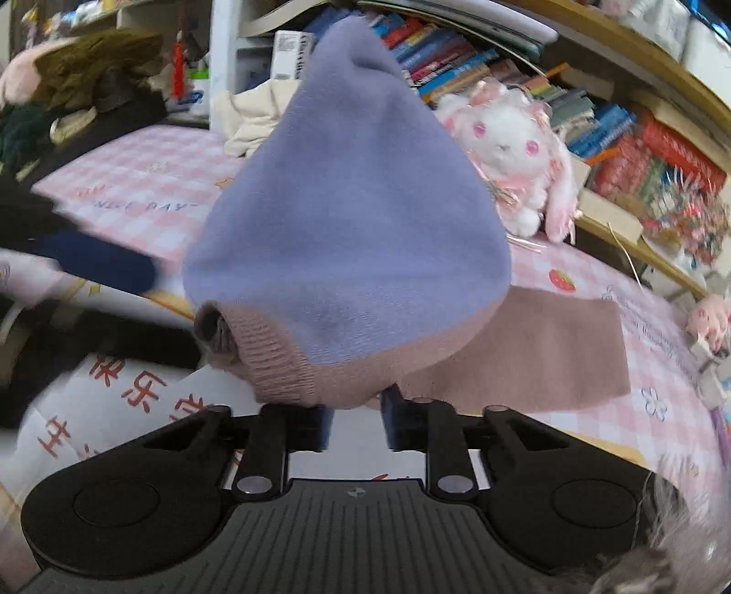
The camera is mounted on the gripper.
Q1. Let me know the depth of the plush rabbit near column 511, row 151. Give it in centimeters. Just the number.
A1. 31.6

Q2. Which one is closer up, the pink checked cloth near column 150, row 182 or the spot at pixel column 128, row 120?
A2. pink checked cloth near column 150, row 182

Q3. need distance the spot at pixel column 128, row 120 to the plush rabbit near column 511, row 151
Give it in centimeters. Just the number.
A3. 65.2

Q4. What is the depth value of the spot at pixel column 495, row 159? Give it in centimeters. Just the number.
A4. 33.3

